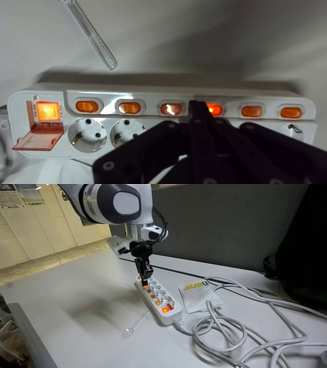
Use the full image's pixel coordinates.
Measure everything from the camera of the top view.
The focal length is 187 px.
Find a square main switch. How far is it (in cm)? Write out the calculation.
Location: (48, 111)
Edge pixels: (36, 111), (59, 111)
Span in the image = 59 − 36 = 23 px
Real span ≈ 2.3 cm
Distance = focal length × real span / span in the image = 187 × 2.3 / 23 = 18.7 cm
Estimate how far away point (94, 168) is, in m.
0.081
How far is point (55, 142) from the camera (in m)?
0.175
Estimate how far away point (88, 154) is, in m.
0.200
